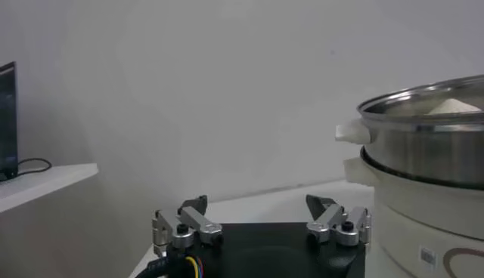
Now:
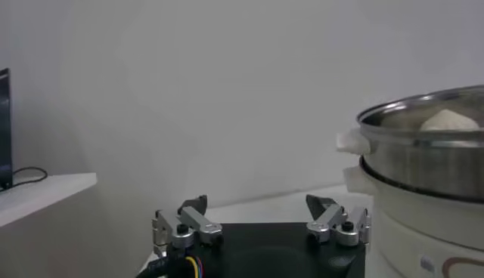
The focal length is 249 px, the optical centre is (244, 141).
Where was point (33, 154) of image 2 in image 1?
[38, 147]
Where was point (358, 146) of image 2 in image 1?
[358, 135]
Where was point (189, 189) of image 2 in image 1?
[191, 183]
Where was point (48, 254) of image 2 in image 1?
[52, 246]
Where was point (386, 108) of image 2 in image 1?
[388, 99]
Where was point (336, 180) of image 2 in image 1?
[337, 175]
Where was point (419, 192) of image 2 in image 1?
[420, 180]
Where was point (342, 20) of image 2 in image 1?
[346, 11]
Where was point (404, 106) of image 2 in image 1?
[408, 96]
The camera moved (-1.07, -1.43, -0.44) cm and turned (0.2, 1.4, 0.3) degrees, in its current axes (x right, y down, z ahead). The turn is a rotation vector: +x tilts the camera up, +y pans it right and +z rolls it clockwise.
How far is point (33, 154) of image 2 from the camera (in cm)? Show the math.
In image 1: (38, 147)
Lens distortion: small
With the camera's turn undone = (38, 147) rotated by (-0.2, -1.4, -0.3) degrees = (28, 149)
Shift in x = 28 - 33 = -5 px, too small to triangulate
Depth ≈ 69.9 cm
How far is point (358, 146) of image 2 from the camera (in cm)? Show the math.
In image 1: (358, 135)
Lens distortion: small
With the camera's turn undone = (358, 135) rotated by (-0.2, -1.4, -0.3) degrees = (351, 135)
Shift in y = 135 - 146 = -11 px
Pixels from centre = 135 - 141 = -6 px
Depth = (focal length · move down - pixels from centre · move ahead) / shift = (249 · (-1.43) - (-6) · (-0.44)) / (-11) = (-356.07 - 2.64) / (-11) = -358.71 / (-11) = 32.6 cm
